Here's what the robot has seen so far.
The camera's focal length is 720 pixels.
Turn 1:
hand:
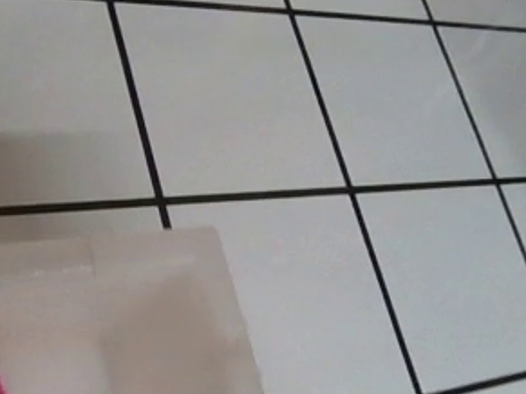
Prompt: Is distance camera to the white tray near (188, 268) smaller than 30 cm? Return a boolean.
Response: true

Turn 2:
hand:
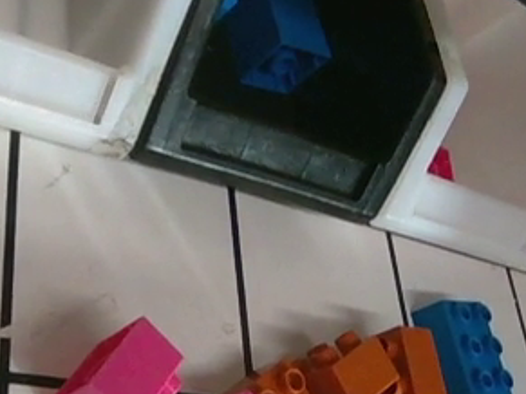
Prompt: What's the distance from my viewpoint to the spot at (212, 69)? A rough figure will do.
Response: 34 cm

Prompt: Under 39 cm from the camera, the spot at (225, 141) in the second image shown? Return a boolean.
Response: true

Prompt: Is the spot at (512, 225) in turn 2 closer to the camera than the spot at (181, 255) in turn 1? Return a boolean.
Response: false

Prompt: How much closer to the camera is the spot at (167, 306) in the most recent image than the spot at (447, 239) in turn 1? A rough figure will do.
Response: 10 cm

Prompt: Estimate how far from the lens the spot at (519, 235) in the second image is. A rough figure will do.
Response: 38 cm

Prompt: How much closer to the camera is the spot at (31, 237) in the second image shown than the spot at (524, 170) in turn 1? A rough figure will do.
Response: 18 cm

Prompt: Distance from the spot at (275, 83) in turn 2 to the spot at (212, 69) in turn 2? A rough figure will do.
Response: 3 cm

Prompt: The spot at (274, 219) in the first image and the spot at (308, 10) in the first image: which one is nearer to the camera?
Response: the spot at (274, 219) in the first image

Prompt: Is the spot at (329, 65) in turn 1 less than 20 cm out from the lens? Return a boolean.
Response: false

